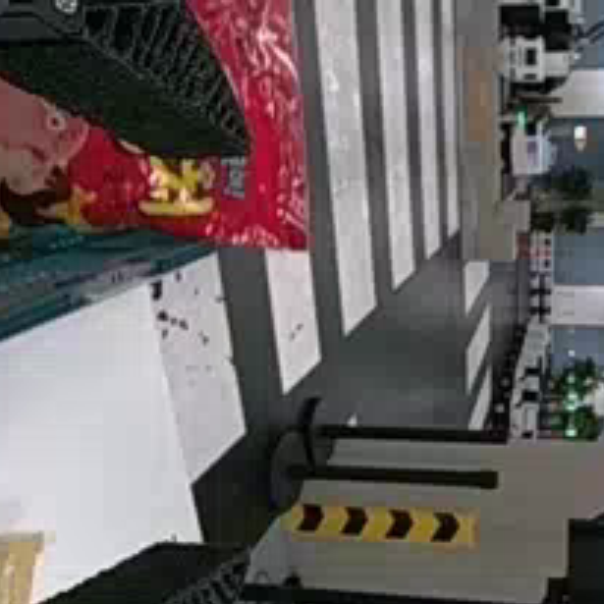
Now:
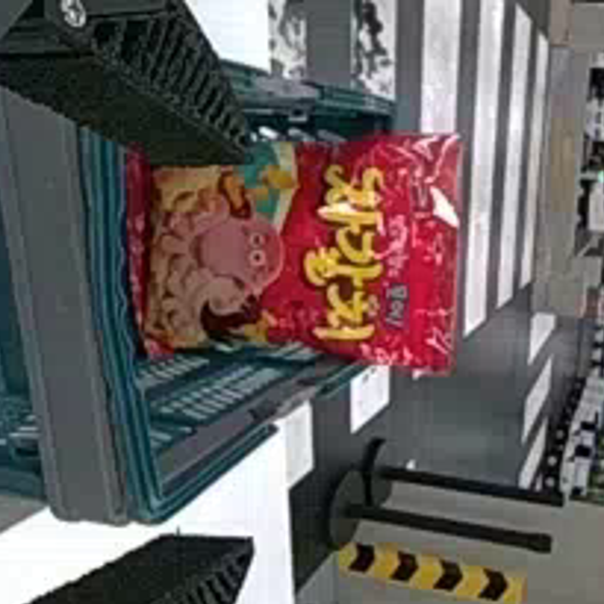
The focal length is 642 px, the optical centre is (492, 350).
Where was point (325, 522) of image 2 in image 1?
[266, 486]
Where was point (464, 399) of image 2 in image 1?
[401, 352]
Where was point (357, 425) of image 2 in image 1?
[289, 386]
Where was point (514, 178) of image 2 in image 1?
[429, 123]
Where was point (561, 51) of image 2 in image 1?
out of view
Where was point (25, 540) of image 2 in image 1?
out of view
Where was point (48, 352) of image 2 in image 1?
out of view
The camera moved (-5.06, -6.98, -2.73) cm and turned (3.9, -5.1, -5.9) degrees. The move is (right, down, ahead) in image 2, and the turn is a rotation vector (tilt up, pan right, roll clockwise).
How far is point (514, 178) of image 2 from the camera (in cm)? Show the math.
Same point in image 1: (429, 123)
Lens distortion: small
Corrected for the turn = (429, 123) rotated by (-3.9, 5.1, 5.9) degrees = (508, 169)
Shift in y = 169 − 178 = -9 px, too small to triangulate
Depth ≈ 513.3 cm
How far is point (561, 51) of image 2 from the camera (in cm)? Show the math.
Same point in image 1: out of view, so can't triangulate
Depth ≈ 627.3 cm
